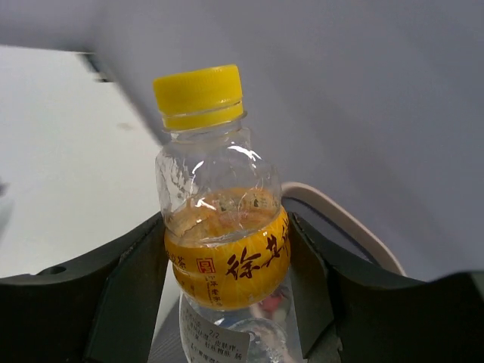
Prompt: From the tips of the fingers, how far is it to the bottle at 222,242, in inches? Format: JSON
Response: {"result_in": 1.5}

